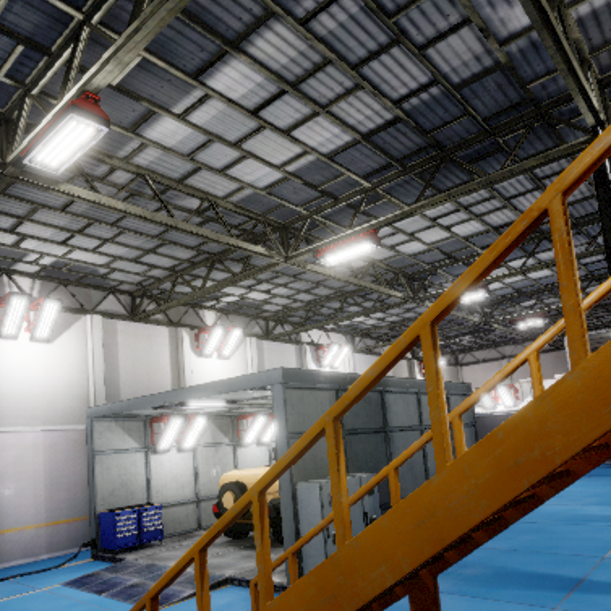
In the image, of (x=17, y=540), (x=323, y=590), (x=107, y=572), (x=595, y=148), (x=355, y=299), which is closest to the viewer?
(x=595, y=148)

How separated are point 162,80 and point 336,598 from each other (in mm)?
8635

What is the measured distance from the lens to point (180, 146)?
36.3 feet

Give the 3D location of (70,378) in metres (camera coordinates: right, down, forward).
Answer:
(-7.98, 2.48, 16.64)

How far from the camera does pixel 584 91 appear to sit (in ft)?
29.8

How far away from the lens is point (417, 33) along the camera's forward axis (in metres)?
9.09

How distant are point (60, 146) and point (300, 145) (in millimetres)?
5082

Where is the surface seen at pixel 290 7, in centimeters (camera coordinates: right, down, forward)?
(-28, -417, 823)

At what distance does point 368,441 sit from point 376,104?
7271 mm

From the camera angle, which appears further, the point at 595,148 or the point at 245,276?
the point at 245,276

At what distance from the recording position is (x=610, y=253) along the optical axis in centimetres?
1002

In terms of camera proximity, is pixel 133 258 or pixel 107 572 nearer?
pixel 107 572

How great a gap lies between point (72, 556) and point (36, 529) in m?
1.39

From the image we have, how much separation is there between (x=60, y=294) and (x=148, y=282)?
3.06 meters

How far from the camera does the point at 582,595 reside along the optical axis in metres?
8.79

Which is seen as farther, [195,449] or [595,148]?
[195,449]

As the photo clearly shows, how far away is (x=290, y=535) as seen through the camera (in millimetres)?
9677

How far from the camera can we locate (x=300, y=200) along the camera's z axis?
46.1ft

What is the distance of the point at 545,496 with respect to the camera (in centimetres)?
454

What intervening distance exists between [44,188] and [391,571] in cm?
931

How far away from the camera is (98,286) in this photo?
1845 cm

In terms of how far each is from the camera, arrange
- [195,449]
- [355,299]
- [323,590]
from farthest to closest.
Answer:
[355,299]
[195,449]
[323,590]

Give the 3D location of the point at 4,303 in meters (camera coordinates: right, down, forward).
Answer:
(-9.41, -0.03, 15.46)
